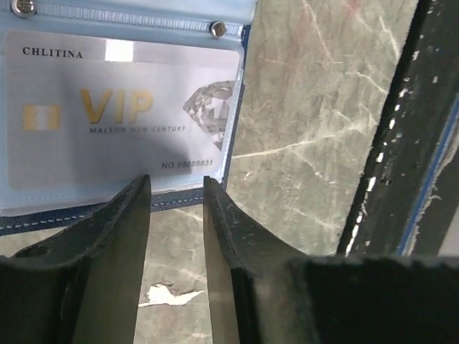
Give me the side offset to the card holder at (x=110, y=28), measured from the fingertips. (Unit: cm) About 2.1 cm to the left.
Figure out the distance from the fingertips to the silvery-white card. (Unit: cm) roughly 3.9 cm
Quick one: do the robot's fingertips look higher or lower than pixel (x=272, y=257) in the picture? The robot's fingertips are higher in the picture.
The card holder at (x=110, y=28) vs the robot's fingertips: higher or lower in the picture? The card holder at (x=110, y=28) is higher in the picture.
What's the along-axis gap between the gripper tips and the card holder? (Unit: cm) 2.7 cm in the pointing direction.
